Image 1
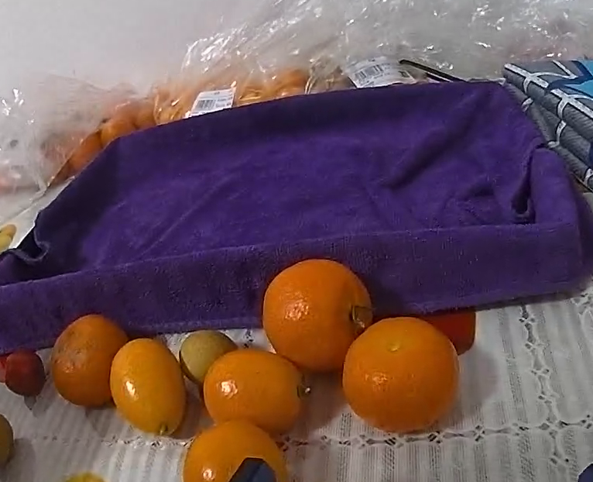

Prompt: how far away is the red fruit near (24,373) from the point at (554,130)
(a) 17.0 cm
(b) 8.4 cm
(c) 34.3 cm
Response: c

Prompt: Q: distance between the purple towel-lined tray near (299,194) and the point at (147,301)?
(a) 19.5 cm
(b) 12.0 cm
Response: b

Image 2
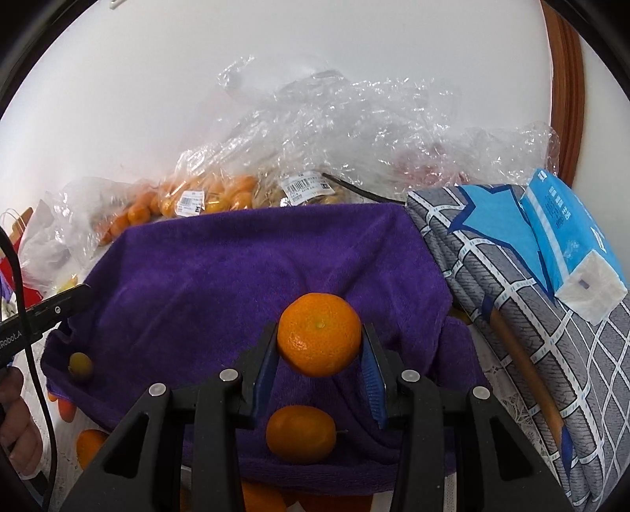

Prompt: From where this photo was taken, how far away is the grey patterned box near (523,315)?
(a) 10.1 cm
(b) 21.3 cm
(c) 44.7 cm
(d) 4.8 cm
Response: a

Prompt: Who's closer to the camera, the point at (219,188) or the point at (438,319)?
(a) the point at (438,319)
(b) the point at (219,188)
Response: a

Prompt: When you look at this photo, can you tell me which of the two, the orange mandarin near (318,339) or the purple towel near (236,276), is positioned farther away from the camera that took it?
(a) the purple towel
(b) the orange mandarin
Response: a

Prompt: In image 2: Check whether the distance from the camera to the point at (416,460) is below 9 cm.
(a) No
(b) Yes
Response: b

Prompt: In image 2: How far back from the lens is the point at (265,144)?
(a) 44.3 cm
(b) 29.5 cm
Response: b

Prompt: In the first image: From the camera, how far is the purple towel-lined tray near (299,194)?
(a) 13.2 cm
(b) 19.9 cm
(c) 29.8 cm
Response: c

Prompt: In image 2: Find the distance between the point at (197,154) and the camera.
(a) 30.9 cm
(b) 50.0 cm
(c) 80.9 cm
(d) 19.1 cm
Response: a

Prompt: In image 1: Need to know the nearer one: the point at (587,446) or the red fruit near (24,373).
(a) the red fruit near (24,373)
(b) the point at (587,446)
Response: b

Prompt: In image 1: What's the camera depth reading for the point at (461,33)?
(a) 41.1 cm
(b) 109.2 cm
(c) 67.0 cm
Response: a

